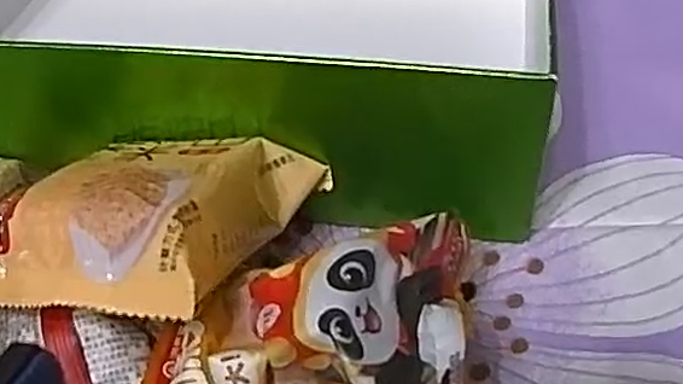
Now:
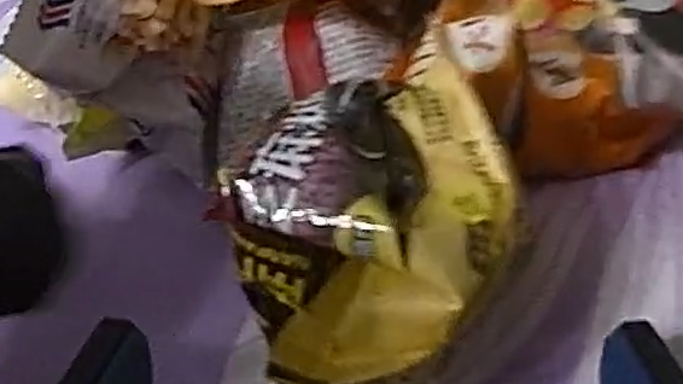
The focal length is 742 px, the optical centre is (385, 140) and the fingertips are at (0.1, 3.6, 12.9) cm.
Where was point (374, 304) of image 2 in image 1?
out of view
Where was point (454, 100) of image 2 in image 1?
out of view
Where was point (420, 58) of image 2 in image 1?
[182, 378]
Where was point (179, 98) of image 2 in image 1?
out of view
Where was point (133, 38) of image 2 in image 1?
out of view
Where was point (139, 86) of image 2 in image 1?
out of view
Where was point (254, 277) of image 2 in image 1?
out of view
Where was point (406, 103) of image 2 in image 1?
out of view
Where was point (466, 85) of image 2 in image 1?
out of view
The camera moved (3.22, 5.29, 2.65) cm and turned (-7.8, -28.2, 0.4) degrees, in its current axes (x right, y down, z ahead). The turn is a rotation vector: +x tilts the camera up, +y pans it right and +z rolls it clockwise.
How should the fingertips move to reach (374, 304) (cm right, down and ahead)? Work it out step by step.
Match in image 1: out of view, so can't triangulate
Depth by eye ≈ 10.9 cm
Right of the camera = (x - centre x) × depth / focal length = (374 - 385) × 10.9 / 742 = -0.2 cm
Down from the camera = (y - centre y) × depth / focal length = (304 - 140) × 10.9 / 742 = 2.4 cm
Offset = (right, down, depth) - fingertips = (-0.2, 2.4, 10.9) - (0.1, 3.6, 12.9) = (-0.3, -1.2, -2.0) cm
Would the fingertips close on that exact spot? maybe
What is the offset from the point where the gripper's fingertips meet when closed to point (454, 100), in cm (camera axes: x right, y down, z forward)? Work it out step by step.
Match in image 1: out of view, so can't triangulate
Depth by eye ≈ 13.4 cm
Right of the camera = (x - centre x) × depth / focal length = (454 - 385) × 13.4 / 742 = 1.2 cm
Down from the camera = (y - centre y) × depth / focal length = (100 - 140) × 13.4 / 742 = -0.7 cm
Offset = (right, down, depth) - fingertips = (1.2, -0.7, 13.4) - (0.1, 3.6, 12.9) = (1.1, -4.3, 0.5) cm
Would the fingertips close on that exact spot? no
